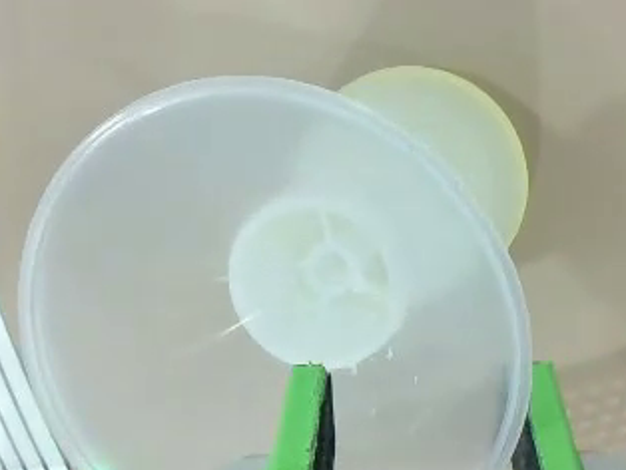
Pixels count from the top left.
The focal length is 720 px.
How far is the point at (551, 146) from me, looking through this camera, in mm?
~313 millimeters.

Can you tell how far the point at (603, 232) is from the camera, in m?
~0.314 meters.

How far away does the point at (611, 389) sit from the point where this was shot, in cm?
~33.0 centimeters.

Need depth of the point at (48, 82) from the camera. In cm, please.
~38.0 centimeters.

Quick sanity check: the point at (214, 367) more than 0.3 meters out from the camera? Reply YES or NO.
NO.

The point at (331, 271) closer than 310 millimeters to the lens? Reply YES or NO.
YES.

